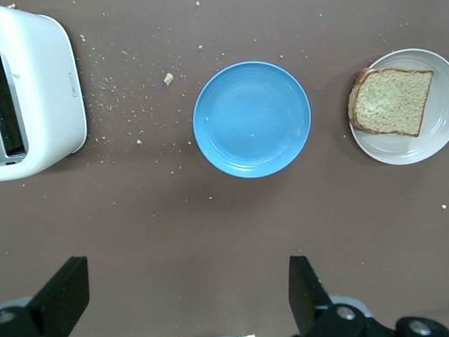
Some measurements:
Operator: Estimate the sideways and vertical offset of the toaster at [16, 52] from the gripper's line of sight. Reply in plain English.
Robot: 22.7 cm left and 14.0 cm up to line up with the toaster.
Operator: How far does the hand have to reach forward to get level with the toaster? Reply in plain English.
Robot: Looks like 25.8 cm.
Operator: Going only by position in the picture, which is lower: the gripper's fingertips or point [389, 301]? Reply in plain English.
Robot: In the picture, point [389, 301] appears lower than the gripper's fingertips.
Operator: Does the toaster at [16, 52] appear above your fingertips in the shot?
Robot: Yes.
